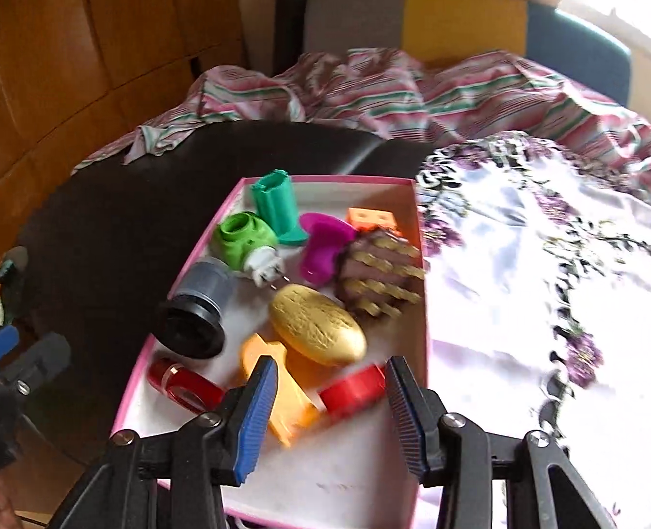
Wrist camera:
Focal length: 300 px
Q: Along the viewing direction, how far away is the point at (291,391)? Tell me briefly.
A: About 15.7 cm from the camera.
Q: The red cylinder at pixel (352,388) — depth? Tell me briefly.
A: That's 14.9 cm.
Q: Please tell me the depth of the pink-rimmed box at pixel (252,316) as seen from the camera. Tell me briefly.
A: Roughly 22.7 cm.
Q: How far is the flowered cloth at pixel (555,284) from me, looking through this camera? Tell me briefly.
A: 22.7 cm from the camera.
Q: Say which is more distant from the camera: the dark table at pixel (109,216) or the point at (355,246). Tell me briefly.
A: That would be the dark table at pixel (109,216).
Q: Determine the distance from the pink-rimmed box at pixel (252,316) to the red cylinder at pixel (352,388). Tell me briefly.
A: They're about 10.9 cm apart.
Q: In this picture, how far from the camera is the point at (366,251)? Tell me briefly.
A: The depth is 18.8 cm.
